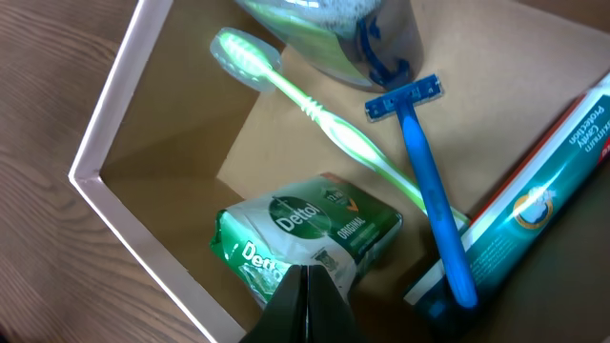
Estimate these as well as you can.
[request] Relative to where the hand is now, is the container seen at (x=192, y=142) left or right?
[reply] left
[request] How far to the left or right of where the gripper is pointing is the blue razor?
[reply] right: 5.3 centimeters
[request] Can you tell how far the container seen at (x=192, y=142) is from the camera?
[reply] 19.3 centimeters
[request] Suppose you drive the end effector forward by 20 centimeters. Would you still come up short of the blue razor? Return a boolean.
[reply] false
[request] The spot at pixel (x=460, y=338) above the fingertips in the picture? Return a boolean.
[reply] false
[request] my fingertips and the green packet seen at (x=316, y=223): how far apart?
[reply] 3.3 centimeters
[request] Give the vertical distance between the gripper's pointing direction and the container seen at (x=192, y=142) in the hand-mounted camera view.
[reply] up: 0.7 centimeters
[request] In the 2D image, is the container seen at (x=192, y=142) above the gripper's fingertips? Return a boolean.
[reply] true
